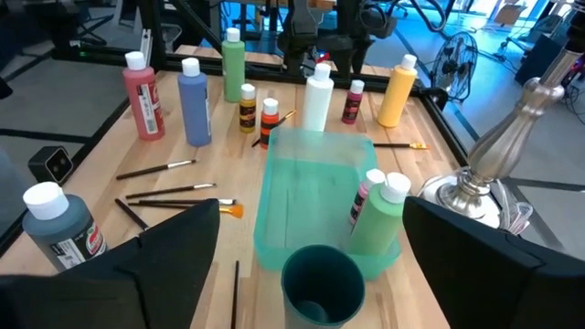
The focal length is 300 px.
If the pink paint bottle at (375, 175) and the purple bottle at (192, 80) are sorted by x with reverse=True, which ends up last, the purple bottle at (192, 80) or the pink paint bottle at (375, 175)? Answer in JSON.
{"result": "the purple bottle"}
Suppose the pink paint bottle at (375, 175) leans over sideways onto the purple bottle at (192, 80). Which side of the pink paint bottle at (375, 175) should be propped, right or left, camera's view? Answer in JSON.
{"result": "left"}
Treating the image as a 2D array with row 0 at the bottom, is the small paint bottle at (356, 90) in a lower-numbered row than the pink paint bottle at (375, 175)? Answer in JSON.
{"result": "no"}
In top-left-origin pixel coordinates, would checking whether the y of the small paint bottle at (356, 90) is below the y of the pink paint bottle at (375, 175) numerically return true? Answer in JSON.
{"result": "yes"}
